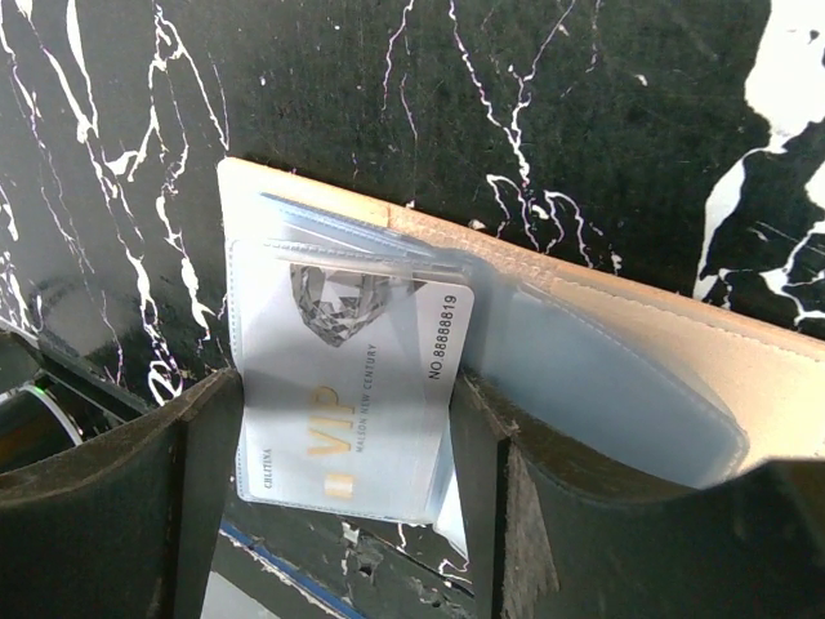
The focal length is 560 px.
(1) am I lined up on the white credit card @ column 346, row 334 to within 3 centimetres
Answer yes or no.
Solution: Yes.
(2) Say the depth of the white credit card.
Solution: Approximately 13.6 centimetres.
